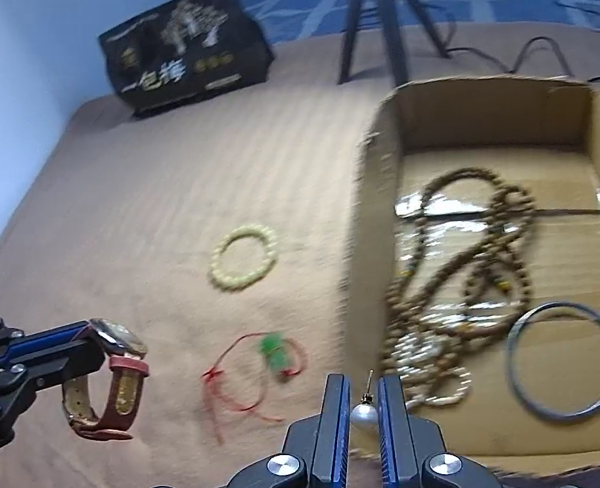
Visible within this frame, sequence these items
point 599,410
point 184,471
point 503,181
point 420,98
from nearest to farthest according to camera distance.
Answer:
1. point 599,410
2. point 184,471
3. point 503,181
4. point 420,98

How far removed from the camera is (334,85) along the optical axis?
44.6cm

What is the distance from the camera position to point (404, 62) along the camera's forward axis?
1.144 ft

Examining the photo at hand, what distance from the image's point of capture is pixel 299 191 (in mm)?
346

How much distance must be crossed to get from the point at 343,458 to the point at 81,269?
413 millimetres

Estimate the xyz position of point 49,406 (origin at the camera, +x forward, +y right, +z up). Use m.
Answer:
(0.308, -0.245, -0.143)

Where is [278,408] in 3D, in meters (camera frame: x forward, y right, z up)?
(0.234, -0.015, -0.100)

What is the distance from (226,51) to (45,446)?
48.7 cm

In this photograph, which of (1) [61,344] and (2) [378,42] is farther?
(2) [378,42]

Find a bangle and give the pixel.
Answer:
(564, 363)

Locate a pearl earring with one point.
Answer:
[363, 412]

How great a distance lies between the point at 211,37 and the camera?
47.2cm

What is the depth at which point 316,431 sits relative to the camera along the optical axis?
87 millimetres

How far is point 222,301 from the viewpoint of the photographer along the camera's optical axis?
0.990ft

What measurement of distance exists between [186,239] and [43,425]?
230 millimetres

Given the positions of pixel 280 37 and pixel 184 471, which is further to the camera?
pixel 280 37

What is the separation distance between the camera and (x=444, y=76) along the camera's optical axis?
0.396 metres

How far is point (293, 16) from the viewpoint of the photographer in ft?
2.251

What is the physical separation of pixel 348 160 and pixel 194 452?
0.265 meters
